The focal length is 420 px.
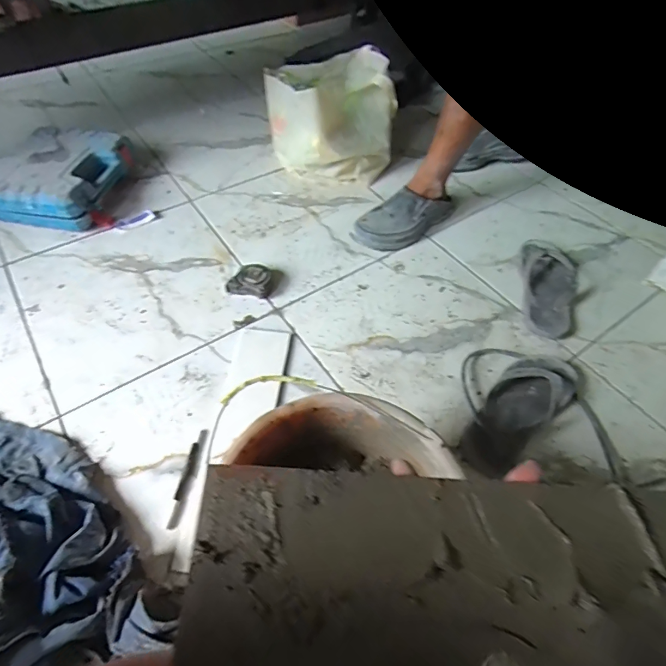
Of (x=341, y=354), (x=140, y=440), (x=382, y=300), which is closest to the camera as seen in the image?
(x=140, y=440)

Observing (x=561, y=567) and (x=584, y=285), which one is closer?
(x=561, y=567)

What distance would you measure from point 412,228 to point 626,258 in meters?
0.50

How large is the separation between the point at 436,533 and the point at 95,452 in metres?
0.57

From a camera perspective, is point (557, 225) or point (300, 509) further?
point (557, 225)

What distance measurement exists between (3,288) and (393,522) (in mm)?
914

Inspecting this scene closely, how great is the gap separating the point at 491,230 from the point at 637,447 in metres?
0.55

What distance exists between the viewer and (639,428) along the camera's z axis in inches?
27.72

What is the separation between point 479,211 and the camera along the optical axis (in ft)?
3.36

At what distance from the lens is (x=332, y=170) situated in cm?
106.2

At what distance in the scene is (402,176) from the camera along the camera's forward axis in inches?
43.17

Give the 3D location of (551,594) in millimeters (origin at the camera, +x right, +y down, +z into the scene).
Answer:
(133, 160, 255)

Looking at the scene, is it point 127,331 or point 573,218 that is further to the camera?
point 573,218

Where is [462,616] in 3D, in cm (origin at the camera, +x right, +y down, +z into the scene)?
(7.6, 16.7, 24.7)

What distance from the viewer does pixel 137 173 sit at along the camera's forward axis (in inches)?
41.26

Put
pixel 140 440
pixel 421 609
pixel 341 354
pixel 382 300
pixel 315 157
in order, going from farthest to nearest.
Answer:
pixel 315 157 → pixel 382 300 → pixel 341 354 → pixel 140 440 → pixel 421 609

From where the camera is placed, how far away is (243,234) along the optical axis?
947 mm

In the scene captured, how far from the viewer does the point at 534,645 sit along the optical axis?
24.0cm

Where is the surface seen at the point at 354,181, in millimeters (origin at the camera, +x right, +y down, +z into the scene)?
(56, -391, 1080)

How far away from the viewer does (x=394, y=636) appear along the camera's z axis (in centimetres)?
24.0

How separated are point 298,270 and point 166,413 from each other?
390mm

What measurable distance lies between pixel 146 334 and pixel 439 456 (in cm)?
57.7

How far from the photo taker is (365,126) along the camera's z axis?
101.4 cm
